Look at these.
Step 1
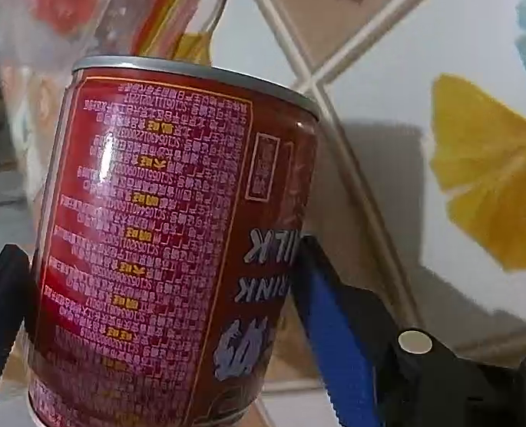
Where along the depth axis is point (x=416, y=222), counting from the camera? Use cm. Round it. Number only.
12
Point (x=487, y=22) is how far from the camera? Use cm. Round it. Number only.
9
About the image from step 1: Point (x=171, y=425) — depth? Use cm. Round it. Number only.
10
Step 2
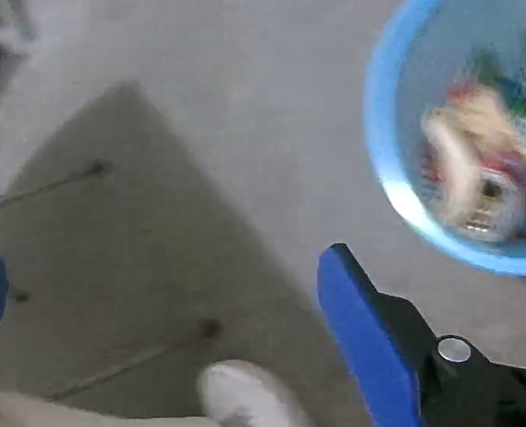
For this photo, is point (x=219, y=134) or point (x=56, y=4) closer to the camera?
point (x=219, y=134)
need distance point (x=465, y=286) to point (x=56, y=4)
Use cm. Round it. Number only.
104
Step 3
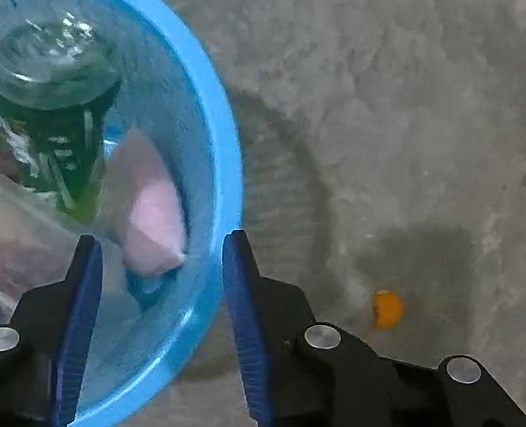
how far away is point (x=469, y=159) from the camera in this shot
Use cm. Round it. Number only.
40
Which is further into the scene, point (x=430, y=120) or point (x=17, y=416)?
point (x=430, y=120)
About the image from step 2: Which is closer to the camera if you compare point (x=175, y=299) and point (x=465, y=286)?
point (x=465, y=286)
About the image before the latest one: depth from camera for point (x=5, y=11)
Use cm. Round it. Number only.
107
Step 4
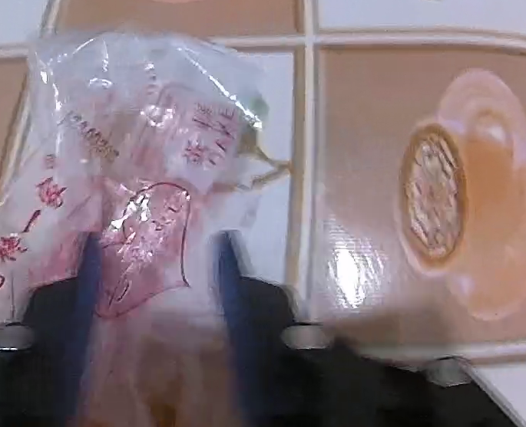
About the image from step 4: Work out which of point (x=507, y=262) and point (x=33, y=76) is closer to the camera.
point (x=507, y=262)
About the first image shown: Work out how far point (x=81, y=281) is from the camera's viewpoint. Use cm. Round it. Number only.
9
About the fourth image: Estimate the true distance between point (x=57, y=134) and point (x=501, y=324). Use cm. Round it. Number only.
15
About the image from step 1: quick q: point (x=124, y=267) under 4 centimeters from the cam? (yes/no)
No
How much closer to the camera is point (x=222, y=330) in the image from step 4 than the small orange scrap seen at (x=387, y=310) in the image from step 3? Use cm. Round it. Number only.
24
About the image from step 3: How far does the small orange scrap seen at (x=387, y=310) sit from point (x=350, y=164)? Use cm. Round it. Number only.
13
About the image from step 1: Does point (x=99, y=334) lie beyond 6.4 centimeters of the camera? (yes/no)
Yes
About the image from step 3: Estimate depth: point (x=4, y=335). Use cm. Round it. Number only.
8
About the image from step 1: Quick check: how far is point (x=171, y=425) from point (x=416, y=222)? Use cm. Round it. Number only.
8
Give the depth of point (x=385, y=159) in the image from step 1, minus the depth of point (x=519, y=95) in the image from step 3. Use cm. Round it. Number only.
-29
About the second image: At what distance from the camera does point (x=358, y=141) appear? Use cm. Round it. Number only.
56
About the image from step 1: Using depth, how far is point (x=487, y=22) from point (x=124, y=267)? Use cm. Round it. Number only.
10
